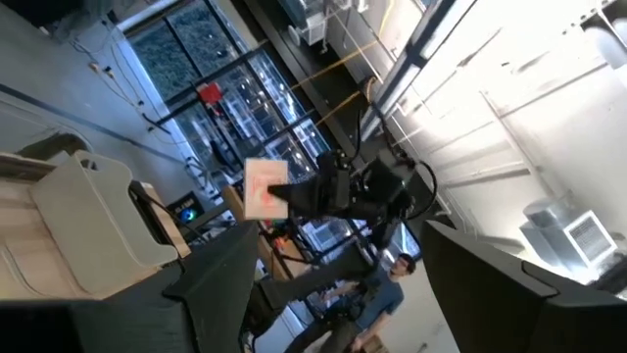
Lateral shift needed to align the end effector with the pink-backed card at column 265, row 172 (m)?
left by 0.091 meters
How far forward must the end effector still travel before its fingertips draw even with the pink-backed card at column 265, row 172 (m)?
0.376 meters
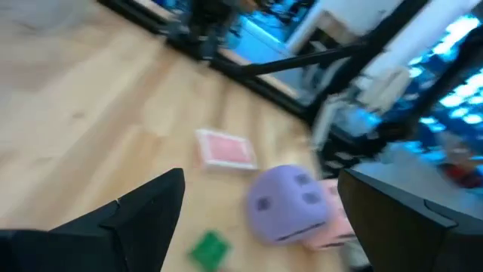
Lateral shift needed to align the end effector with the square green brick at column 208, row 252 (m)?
left by 0.045 meters
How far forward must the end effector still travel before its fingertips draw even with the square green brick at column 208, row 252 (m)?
0.096 meters
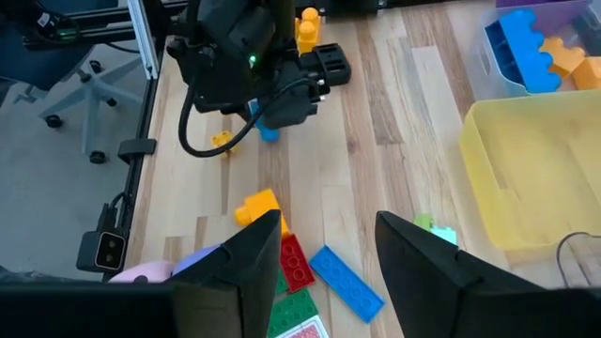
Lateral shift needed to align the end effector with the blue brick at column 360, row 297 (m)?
right by 0.058 meters
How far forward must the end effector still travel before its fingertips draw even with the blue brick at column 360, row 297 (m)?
0.185 meters
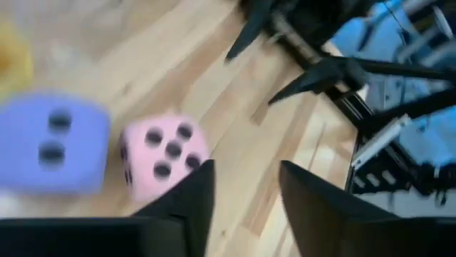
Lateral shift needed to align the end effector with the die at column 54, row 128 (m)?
left by 0.155 meters
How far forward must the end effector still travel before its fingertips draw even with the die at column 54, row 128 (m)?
0.081 meters
